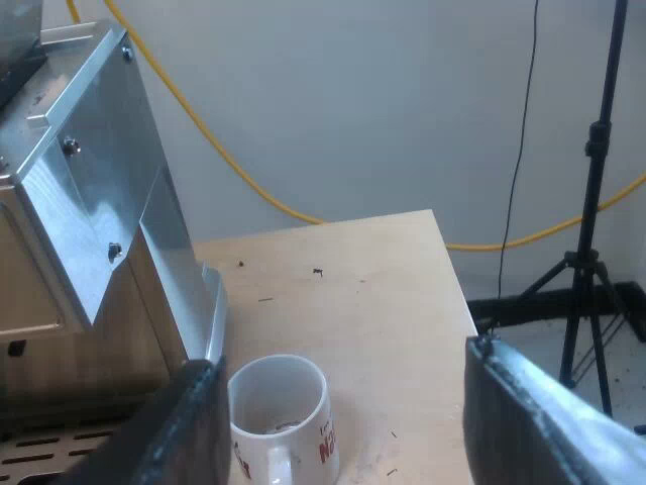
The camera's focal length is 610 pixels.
**The white mug near 279,413 or the black tripod stand near 594,201, farther from camera?**
black tripod stand

**Estimate the camera's range to point 617,457. Measure in centimetres.**
7.8

**Which of these two is further from the camera: point 253,82, point 260,313?**
point 253,82

